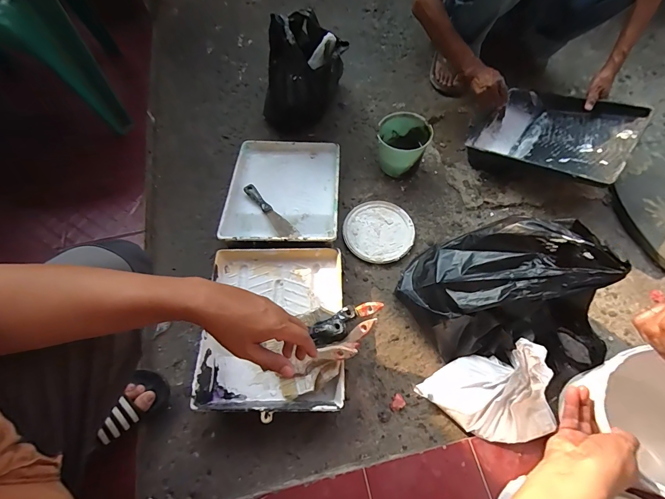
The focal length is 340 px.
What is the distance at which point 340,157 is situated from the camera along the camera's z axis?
3.244ft

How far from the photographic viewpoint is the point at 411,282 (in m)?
0.77

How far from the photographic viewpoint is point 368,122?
108.4 centimetres

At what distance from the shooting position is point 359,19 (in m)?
1.35

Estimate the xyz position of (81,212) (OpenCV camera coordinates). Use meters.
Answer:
(-0.742, -0.110, 1.002)

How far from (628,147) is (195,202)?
3.743 ft

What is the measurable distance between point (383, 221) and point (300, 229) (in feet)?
0.72

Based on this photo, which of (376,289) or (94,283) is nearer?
(94,283)

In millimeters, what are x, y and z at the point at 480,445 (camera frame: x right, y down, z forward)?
(270, 358, 618)

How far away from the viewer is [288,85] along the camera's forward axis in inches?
35.88

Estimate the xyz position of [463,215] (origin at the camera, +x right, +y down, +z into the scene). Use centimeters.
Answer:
(34.9, -9.0, 90.0)

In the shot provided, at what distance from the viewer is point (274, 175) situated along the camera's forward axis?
986 mm

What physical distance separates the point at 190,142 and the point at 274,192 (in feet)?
1.49

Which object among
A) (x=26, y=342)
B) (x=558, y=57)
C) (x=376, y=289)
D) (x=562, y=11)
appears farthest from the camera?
(x=558, y=57)

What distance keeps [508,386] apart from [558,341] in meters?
0.20

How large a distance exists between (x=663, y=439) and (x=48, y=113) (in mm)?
1714

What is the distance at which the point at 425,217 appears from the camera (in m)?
0.90

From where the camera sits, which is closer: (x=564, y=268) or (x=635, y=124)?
(x=564, y=268)

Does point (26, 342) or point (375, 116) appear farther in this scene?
point (375, 116)

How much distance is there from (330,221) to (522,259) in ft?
1.48

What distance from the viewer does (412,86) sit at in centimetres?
115.0

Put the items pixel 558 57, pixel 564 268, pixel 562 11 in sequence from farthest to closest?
pixel 558 57, pixel 562 11, pixel 564 268

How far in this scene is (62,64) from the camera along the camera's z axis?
1026mm
